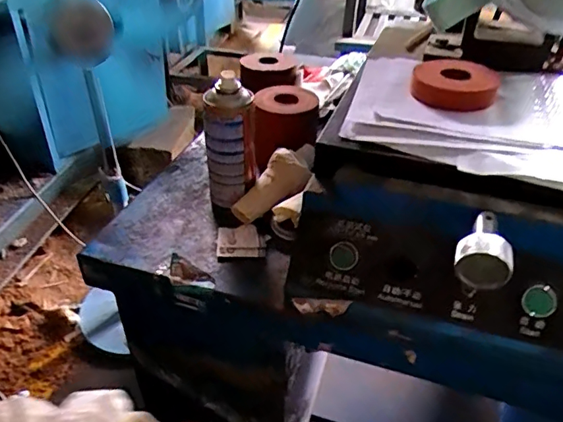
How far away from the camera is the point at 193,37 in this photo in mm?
2141

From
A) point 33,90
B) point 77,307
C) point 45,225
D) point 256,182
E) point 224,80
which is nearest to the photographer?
point 224,80

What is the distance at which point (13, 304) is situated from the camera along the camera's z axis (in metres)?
1.374

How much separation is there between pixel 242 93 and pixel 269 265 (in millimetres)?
209

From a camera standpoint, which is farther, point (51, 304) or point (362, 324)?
point (51, 304)

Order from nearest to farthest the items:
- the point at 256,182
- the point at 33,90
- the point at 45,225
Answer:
the point at 256,182, the point at 33,90, the point at 45,225

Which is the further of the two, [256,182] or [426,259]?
[256,182]

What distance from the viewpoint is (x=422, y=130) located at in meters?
0.513

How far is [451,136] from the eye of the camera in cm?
50.8

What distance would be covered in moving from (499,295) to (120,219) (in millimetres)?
470

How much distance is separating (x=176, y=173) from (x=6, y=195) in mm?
974

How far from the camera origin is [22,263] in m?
1.453

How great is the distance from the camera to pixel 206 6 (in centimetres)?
213.4

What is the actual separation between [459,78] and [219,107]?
28.5 cm

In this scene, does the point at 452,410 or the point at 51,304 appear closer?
the point at 452,410

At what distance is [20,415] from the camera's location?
11.63 inches

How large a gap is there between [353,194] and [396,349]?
16.8 cm

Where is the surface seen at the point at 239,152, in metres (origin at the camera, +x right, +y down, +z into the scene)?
(-0.053, -0.074, 0.621)

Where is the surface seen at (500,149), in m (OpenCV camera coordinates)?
(0.218, -0.061, 0.486)

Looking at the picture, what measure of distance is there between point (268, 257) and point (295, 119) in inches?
8.43

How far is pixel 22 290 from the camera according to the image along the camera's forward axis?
1397 millimetres

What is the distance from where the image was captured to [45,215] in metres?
1.577

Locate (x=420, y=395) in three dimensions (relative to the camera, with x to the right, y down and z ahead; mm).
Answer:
(290, 383, 1017)
